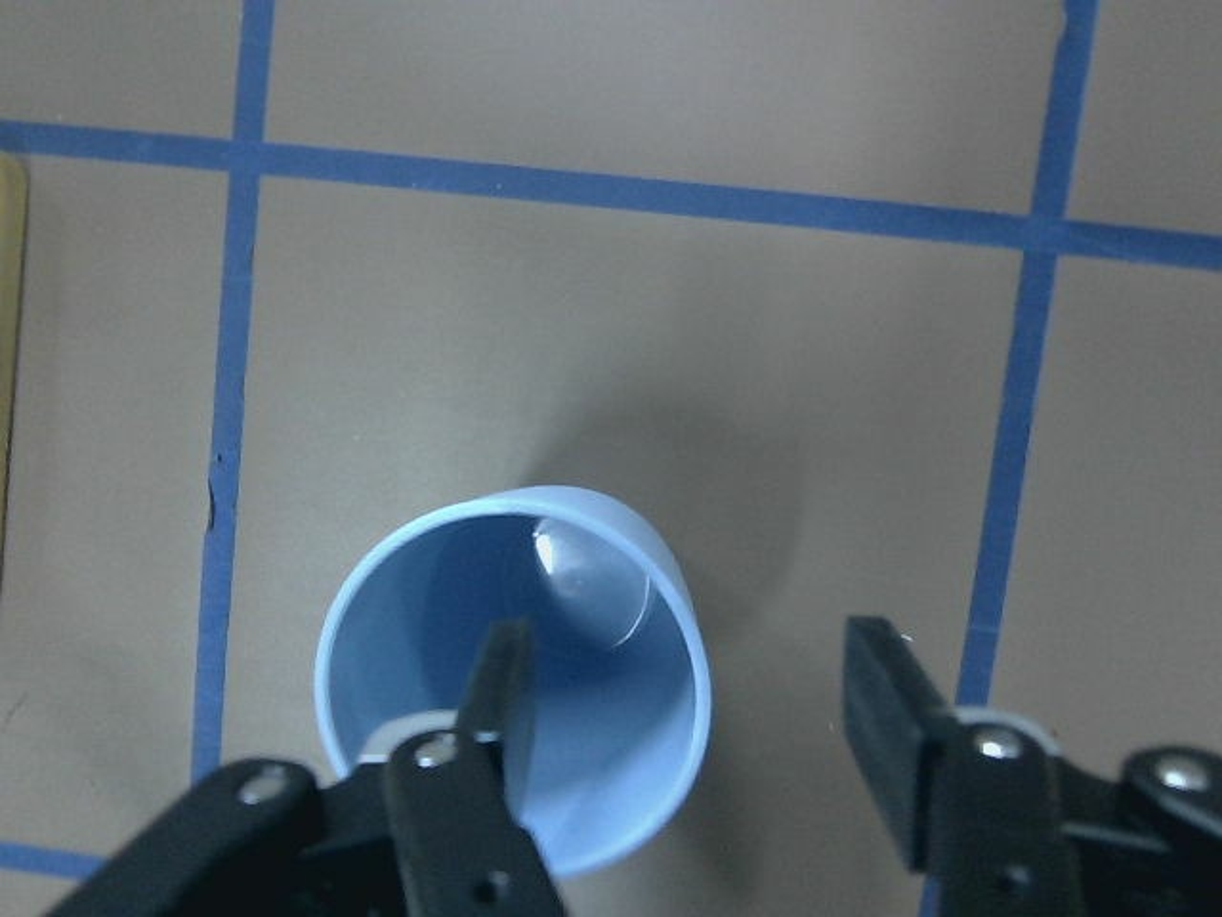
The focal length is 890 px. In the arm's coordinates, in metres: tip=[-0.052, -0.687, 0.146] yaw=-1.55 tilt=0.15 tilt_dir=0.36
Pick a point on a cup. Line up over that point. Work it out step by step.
Cup: pixel (566, 558)
Where the gripper would land: (691, 638)
Gap right in the picture ≈ -0.040 m
Gap up in the picture ≈ -0.002 m
Picture right, in the arm's axes = (cos(yaw), sin(yaw)) = (cos(-1.55), sin(-1.55)) = (0.021, -1.000)
Picture up, in the arm's axes = (-sin(yaw), cos(yaw)) = (1.000, 0.021)
Move = gap right × picture right + gap up × picture up = -0.040 × (0.021, -1.000) + (-0.002) × (1.000, 0.021) = (-0.003, 0.040) m
New position = tip + move = (-0.052, -0.687) + (-0.003, 0.040) = (-0.055, -0.647) m
Distance to move = √((-0.003)² + 0.040²) = 0.040 m
Already lined up (within 0.02 m)? 0.040 ≥ 0.02, so no
